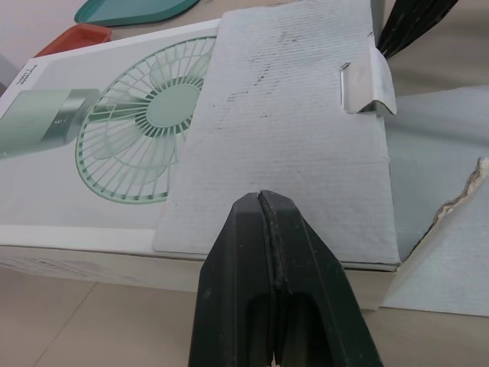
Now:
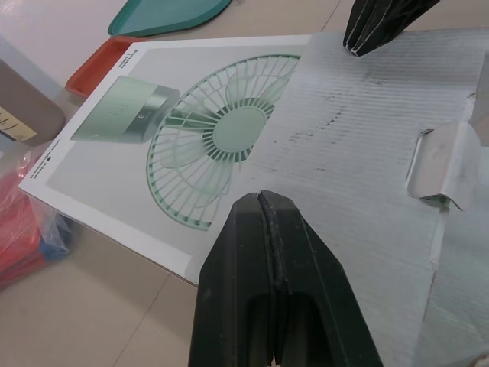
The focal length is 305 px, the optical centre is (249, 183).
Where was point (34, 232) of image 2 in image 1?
out of view
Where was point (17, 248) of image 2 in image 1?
out of view
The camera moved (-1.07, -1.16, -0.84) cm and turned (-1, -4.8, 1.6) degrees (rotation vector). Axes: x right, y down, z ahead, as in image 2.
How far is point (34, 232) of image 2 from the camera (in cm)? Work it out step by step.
Same point in image 1: out of view, so can't triangulate
Depth by eye ≈ 30.6 cm
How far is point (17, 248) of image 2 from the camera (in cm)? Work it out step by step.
Same point in image 1: out of view, so can't triangulate
Depth by eye ≈ 30.9 cm
